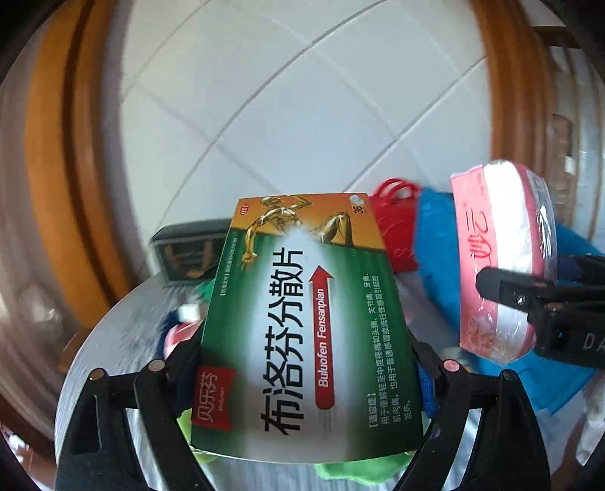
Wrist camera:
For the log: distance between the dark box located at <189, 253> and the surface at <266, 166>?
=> 13.5 inches
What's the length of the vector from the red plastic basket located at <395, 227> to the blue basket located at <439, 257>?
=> 6.3 inches
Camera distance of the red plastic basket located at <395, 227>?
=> 23.5 inches
